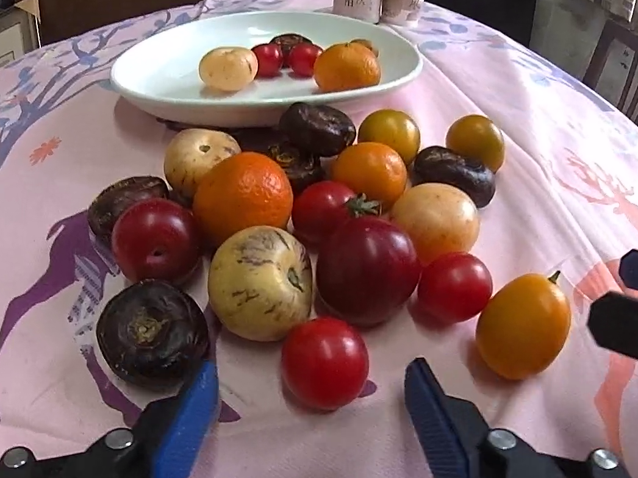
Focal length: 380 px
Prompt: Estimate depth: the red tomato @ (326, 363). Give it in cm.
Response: About 11.3 centimetres.

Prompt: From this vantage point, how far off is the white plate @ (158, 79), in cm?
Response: Roughly 27.2 centimetres from the viewpoint.

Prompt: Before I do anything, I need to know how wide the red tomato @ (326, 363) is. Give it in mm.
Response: 29 millimetres wide.

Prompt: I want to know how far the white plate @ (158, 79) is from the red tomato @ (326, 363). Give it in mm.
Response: It comes to 284 millimetres.

